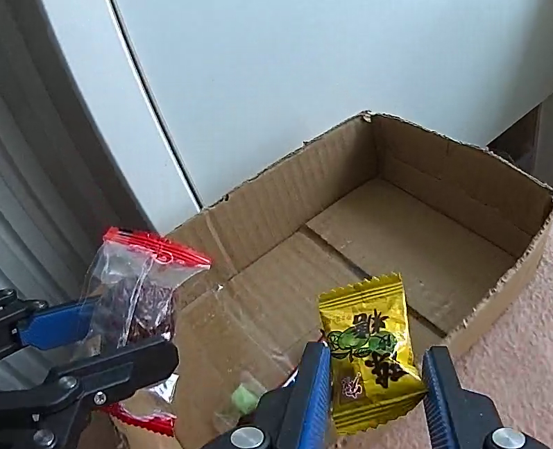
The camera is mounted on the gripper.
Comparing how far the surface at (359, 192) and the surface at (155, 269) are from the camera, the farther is the surface at (359, 192).
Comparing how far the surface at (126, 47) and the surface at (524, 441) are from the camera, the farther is the surface at (126, 47).
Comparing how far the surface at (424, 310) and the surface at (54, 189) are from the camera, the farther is the surface at (54, 189).
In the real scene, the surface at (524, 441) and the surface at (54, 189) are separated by 0.426m, point to point.
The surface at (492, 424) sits 0.074m from the camera.
